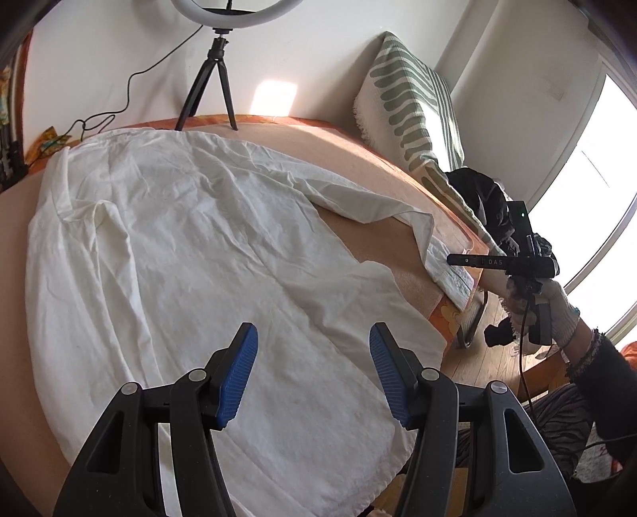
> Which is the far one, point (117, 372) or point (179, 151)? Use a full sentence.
Of point (117, 372) and point (179, 151), the camera is farther from point (179, 151).
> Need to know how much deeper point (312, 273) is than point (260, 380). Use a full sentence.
The front-to-back separation from point (260, 380) back to point (312, 273) is 7.6 cm.
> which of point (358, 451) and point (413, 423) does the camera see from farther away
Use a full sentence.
Of point (358, 451) and point (413, 423), the one sitting further away is point (358, 451).
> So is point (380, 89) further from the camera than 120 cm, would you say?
nope
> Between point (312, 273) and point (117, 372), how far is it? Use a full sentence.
The direct distance between point (117, 372) and point (312, 273) works out to 18.7 cm.
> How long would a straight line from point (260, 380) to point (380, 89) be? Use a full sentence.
Taking depth into account, point (260, 380) and point (380, 89) are 80.5 cm apart.
